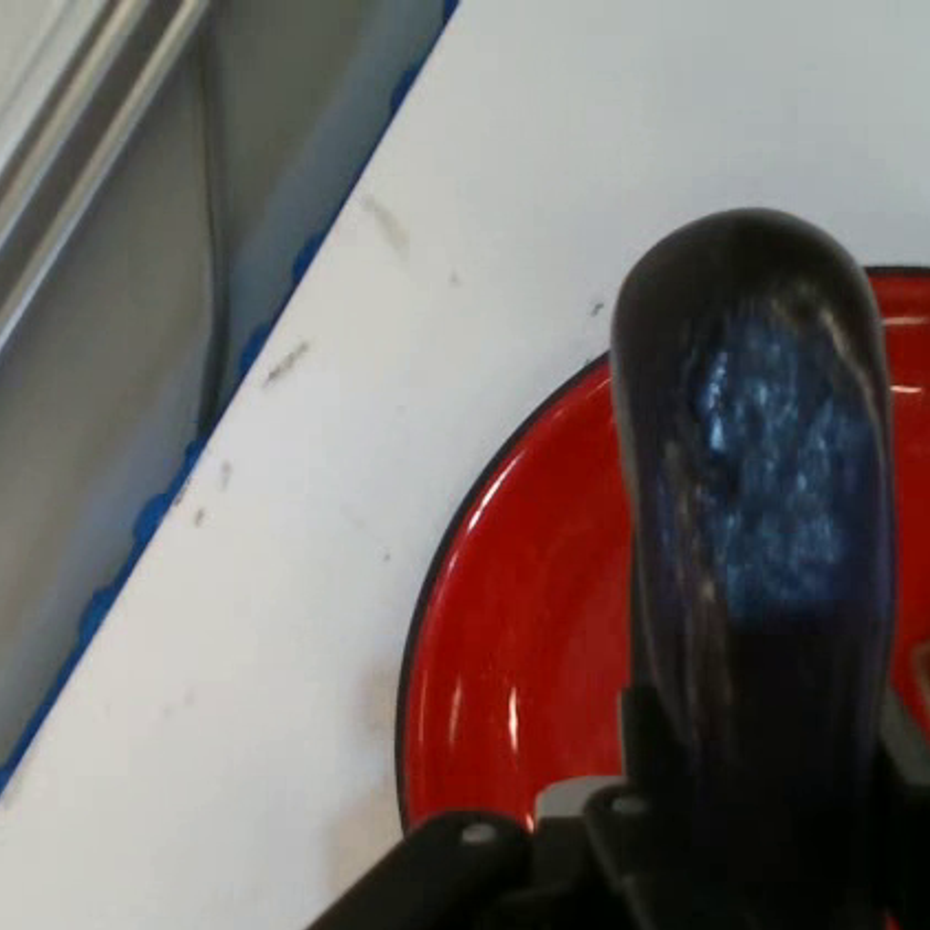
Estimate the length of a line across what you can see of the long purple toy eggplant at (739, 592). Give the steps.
Actual size ≈ 2.9 cm
Endpoints: (636, 599), (893, 582)
Size in pixels = √((893 − 636)² + (599 − 582)²) = 258 px
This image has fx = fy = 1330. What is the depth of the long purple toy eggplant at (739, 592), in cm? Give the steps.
Distance = focal length × actual size ÷ size in pixels = 1330 × 2.9 ÷ 258 = 14.9 cm
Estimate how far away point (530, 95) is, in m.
0.42
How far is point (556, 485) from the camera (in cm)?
37.1
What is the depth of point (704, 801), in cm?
15.2
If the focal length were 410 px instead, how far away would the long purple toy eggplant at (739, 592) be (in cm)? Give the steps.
Distance = focal length × actual size ÷ size in pixels = 410 × 2.9 ÷ 258 = 4.6 cm
